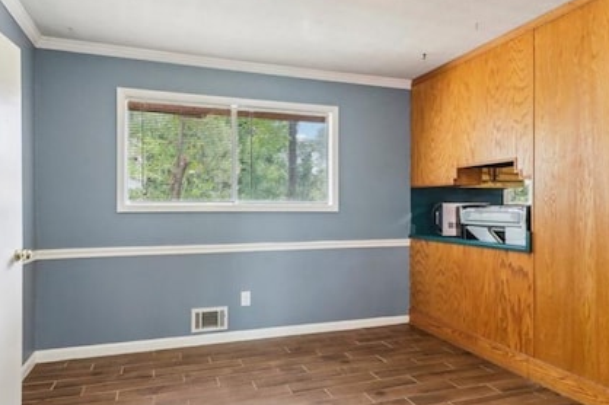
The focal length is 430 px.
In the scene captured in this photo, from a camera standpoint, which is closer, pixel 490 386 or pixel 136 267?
pixel 490 386

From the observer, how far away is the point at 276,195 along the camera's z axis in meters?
4.00

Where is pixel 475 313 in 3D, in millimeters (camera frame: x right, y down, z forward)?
(1381, 900, 3385)

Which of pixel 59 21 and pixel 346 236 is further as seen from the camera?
pixel 346 236

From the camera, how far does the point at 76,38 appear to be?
11.1 feet

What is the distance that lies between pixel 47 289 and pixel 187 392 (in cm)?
144

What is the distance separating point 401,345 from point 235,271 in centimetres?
156

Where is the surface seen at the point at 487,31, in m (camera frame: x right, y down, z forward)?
(1.32, -1.23, 3.12)

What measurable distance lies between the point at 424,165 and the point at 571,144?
5.32 ft

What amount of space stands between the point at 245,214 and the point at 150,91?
4.17 ft

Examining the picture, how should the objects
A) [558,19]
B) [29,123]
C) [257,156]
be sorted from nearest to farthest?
1. [558,19]
2. [29,123]
3. [257,156]

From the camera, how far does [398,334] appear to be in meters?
3.93

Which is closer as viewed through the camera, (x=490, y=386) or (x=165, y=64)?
(x=490, y=386)

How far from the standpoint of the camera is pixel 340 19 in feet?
9.67

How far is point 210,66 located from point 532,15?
249 cm

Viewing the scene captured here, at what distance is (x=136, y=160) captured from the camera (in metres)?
3.64

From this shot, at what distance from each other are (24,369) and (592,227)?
3772 mm

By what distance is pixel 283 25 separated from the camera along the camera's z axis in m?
3.06

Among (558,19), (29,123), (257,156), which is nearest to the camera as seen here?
(558,19)

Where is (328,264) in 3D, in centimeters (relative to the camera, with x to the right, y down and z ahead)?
(23, 59, 407)

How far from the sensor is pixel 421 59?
12.2 ft

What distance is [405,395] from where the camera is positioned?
2629mm

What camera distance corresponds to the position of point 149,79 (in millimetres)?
3635
